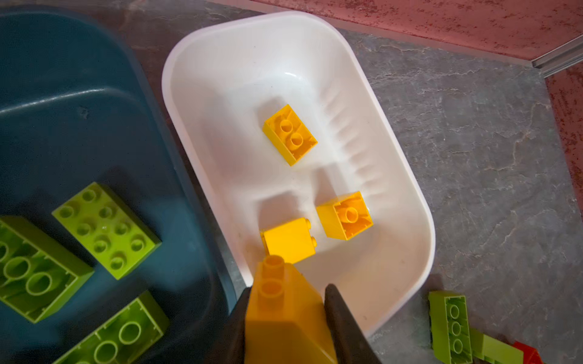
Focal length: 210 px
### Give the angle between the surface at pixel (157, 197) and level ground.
1 deg

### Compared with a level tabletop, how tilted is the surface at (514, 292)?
0 deg

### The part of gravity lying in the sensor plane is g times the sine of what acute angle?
19 deg

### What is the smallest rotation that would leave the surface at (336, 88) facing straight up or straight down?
84 deg

